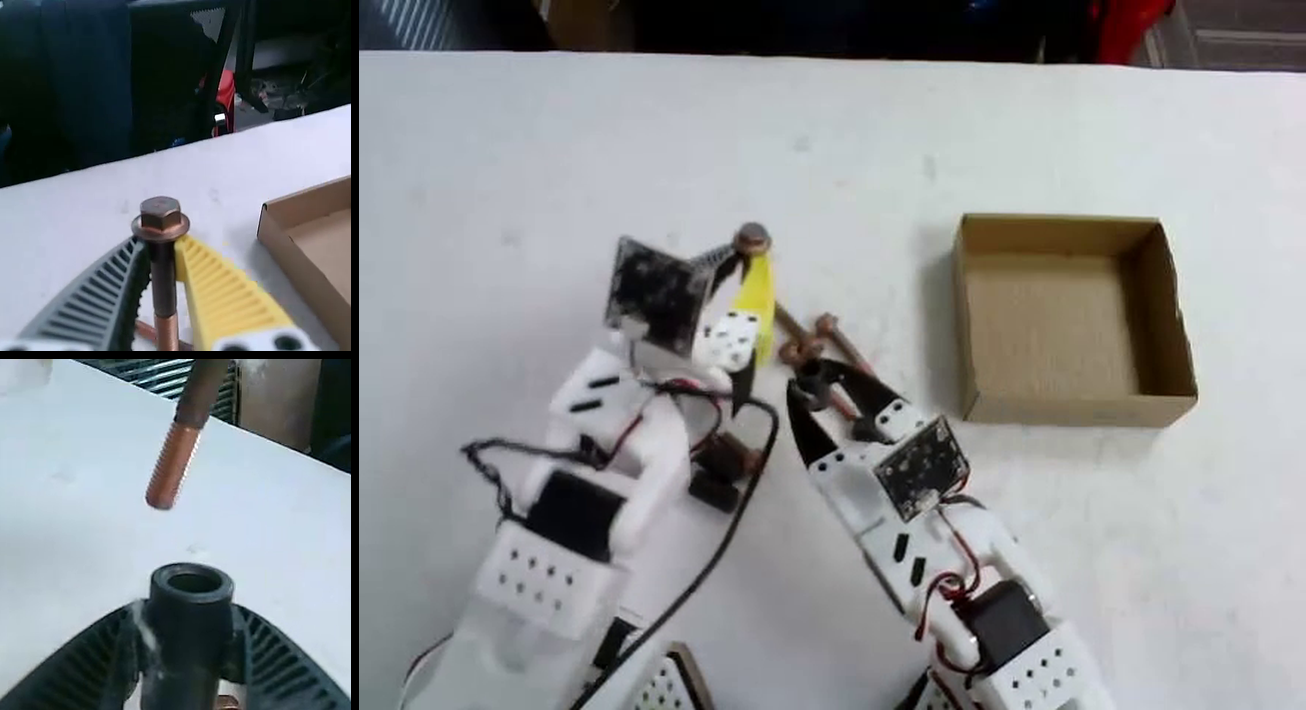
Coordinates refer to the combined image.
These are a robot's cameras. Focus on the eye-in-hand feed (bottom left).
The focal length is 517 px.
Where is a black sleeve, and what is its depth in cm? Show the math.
Pixel: (189, 642)
Edge pixels: (140, 635), (228, 659)
Apparent span = sqrt((228 - 140)^2 + (659 - 635)^2) = 91 px
Real span: about 2.1 cm
Depth = focal length * real span / apparent span = 517 * 2.1 / 91 = 11.9 cm
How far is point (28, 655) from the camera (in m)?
0.260
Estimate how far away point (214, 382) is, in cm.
13.4
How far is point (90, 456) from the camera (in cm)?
43.2
